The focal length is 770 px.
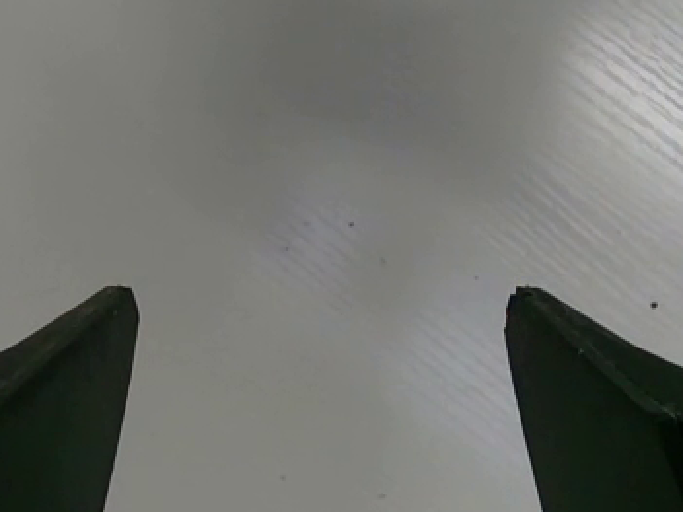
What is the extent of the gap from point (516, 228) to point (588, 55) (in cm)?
6.2

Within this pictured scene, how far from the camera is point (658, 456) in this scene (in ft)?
0.28

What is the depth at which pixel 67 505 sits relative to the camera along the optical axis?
0.11 meters

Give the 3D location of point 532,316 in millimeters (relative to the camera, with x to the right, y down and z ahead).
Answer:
(32, 10, 132)

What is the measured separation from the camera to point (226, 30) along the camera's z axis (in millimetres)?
253

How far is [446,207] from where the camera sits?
26.4 cm

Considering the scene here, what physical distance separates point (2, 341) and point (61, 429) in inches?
9.41

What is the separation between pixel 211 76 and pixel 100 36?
42 millimetres

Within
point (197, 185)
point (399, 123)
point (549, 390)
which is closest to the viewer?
point (549, 390)

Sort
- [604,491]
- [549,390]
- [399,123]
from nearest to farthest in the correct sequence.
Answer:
1. [604,491]
2. [549,390]
3. [399,123]

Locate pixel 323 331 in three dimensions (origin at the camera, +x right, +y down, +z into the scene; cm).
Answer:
(-0.7, 2.8, 29.3)

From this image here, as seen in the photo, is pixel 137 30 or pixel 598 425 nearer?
pixel 598 425

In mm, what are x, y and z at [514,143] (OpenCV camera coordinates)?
(57, -37, 250)

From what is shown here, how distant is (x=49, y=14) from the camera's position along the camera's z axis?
262 mm

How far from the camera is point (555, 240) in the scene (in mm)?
261

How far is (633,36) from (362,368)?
0.498 feet

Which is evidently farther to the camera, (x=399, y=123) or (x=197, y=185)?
(x=197, y=185)

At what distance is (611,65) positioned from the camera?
0.23 m

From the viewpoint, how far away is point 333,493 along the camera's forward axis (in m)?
0.32

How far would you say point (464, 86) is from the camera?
0.25 m

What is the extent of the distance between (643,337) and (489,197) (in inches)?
2.89

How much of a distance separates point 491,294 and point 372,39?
98 mm

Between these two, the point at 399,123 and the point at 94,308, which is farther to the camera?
the point at 399,123
